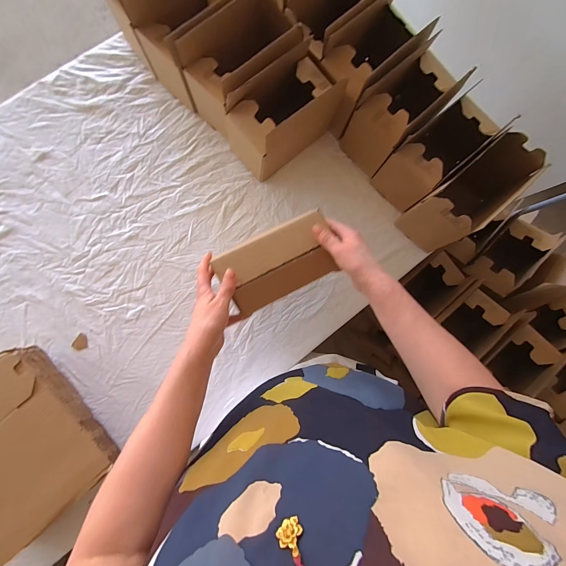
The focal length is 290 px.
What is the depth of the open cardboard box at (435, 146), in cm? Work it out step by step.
Endpoints: (384, 198), (476, 118)
Actual span ≈ 25.5 cm
Apparent span = √((476 - 384)² + (198 - 118)²) = 122 px
Distance = focal length × actual span / apparent span = 290 × 25.5 / 122 = 60.6 cm
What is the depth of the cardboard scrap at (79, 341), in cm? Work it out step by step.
Endpoints: (80, 333), (80, 351)
Actual span ≈ 3.7 cm
Apparent span = 351 - 333 = 18 px
Distance = focal length × actual span / apparent span = 290 × 3.7 / 18 = 59.6 cm
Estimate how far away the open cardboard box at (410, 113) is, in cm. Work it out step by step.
Endpoints: (365, 173), (473, 70)
Actual span ≈ 31.5 cm
Apparent span = √((473 - 365)² + (173 - 70)²) = 149 px
Distance = focal length × actual span / apparent span = 290 × 31.5 / 149 = 61.3 cm
